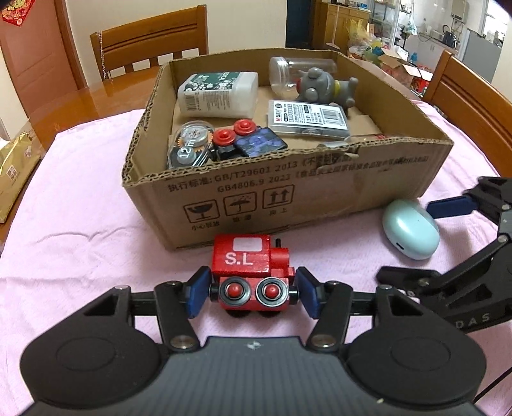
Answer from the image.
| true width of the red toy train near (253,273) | 4.8 centimetres |
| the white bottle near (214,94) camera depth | 22.2 centimetres |
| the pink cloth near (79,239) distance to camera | 17.7 centimetres |
